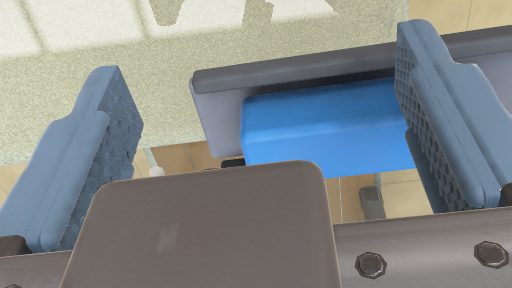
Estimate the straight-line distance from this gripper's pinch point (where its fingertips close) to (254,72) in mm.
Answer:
28

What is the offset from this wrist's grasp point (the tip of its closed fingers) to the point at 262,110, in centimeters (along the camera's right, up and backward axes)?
(0.2, -0.9, -3.3)

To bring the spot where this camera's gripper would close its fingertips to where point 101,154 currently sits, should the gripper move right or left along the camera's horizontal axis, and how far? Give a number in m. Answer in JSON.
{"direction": "left", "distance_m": 0.048}

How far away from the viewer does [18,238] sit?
0.317 ft

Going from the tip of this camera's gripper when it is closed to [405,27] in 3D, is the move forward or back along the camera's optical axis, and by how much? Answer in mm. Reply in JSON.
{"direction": "back", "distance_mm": 19}

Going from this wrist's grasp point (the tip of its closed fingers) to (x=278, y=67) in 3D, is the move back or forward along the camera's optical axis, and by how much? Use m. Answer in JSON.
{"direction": "forward", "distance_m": 0.027}

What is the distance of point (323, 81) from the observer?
0.648 feet

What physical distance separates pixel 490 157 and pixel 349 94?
99mm

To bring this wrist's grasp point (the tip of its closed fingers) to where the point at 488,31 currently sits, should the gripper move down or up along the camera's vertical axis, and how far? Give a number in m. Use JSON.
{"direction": "up", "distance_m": 0.022}

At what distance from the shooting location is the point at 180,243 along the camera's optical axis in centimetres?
5.0

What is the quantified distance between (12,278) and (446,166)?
97 millimetres

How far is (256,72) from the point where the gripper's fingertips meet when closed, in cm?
2.8

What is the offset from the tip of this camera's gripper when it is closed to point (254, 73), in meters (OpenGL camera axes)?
(-0.002, 0.006, -0.027)

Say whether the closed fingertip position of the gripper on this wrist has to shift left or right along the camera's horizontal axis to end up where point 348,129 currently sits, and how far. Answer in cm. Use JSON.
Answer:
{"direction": "right", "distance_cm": 3.6}

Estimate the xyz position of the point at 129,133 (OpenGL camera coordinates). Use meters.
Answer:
(-0.045, 0.004, -0.155)

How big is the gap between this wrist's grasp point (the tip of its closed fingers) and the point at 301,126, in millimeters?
32

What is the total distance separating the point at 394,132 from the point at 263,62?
0.06 m

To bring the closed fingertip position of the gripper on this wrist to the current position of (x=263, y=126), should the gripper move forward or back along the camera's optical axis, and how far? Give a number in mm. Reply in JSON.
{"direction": "forward", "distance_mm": 25}

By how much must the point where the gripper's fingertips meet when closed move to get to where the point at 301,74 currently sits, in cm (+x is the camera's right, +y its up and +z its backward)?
(1.8, 0.5, -2.7)

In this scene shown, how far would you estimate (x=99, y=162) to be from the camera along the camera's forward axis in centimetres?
13.0
